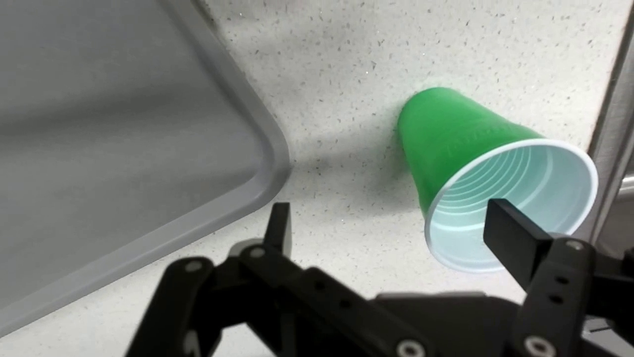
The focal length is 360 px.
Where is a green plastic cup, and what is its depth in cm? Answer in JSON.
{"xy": [549, 174], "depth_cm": 22.1}
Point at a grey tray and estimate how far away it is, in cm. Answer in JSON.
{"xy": [144, 149], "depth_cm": 27.8}
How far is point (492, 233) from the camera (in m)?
0.157
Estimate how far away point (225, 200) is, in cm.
30.7
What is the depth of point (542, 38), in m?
0.264
